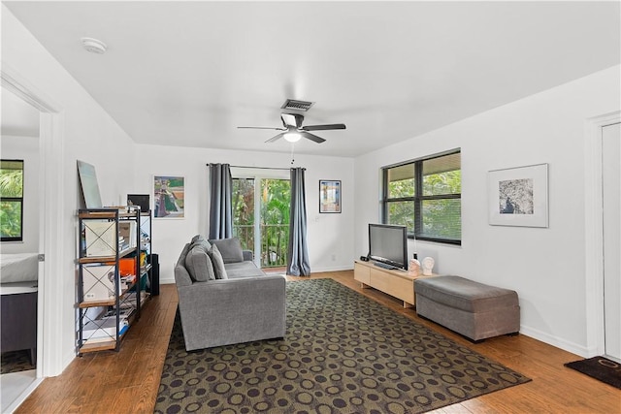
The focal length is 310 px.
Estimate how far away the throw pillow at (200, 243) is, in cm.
401.8
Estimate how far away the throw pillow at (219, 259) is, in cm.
310.2
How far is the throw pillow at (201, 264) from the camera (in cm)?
286.3
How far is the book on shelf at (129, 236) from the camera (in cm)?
346.5
